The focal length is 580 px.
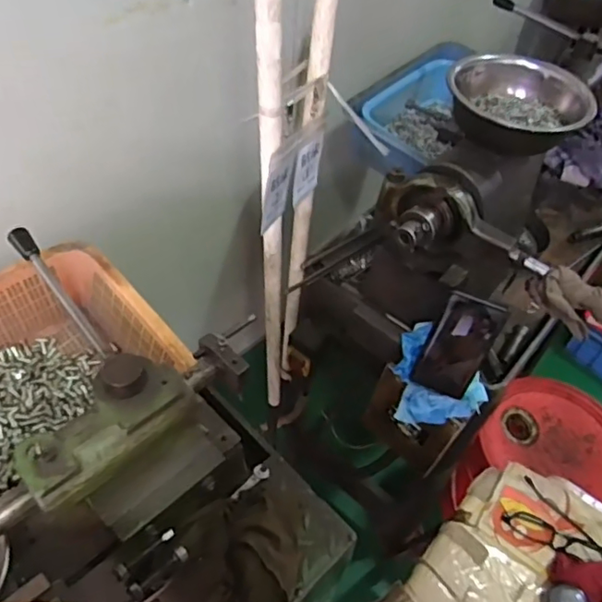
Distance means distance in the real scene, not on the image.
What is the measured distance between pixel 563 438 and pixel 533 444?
0.077m

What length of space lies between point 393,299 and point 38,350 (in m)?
0.506

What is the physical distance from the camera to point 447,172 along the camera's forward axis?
69.7cm

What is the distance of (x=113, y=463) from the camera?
0.484m

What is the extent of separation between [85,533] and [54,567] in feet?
0.143

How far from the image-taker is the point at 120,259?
1.041 metres

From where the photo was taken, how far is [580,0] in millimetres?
1742

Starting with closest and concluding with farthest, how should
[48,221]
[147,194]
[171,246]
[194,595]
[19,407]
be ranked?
[194,595], [19,407], [48,221], [147,194], [171,246]

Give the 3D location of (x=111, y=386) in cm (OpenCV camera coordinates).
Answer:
(-16.4, 7.4, 49.7)

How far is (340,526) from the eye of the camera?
653mm

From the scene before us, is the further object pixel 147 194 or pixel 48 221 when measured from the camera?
pixel 147 194

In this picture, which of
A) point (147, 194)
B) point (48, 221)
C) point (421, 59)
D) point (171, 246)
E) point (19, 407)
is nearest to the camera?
point (19, 407)

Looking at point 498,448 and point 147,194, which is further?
point 498,448

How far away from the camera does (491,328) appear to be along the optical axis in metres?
0.688

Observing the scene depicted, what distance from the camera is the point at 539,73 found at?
78.5 centimetres

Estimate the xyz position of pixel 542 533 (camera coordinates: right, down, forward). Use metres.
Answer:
(0.291, 0.279, 0.693)

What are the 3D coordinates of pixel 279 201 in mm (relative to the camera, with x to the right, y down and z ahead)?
(-27, -124, 716)

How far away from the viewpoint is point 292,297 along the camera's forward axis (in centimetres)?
105.2

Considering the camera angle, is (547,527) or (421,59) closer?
(547,527)

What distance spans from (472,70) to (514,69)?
0.178 feet

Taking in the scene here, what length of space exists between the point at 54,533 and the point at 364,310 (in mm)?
515

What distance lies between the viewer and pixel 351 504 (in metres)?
1.356

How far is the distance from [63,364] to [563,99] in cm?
74.8
